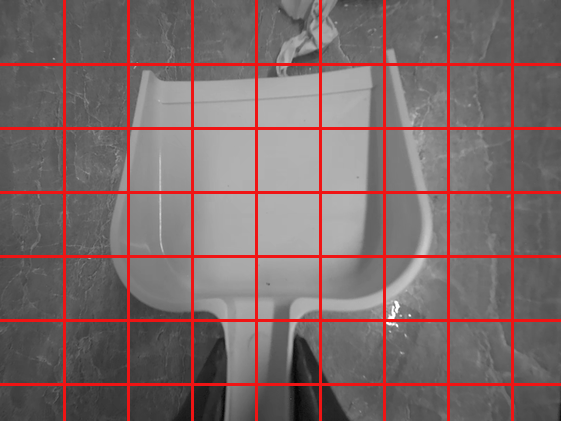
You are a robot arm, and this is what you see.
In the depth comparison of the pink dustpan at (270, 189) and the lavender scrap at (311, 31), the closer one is the pink dustpan.
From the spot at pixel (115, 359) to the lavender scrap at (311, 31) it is 9.8 inches.
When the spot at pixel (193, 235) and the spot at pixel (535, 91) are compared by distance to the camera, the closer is the spot at pixel (193, 235).
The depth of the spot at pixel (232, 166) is 5.4 inches.
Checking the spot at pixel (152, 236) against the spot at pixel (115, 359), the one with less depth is the spot at pixel (152, 236).
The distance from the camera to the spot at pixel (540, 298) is 5.7 inches.
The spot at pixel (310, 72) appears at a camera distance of 6.6 inches.
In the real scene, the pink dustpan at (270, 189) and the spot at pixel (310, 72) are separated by 3.5 inches, point to point.
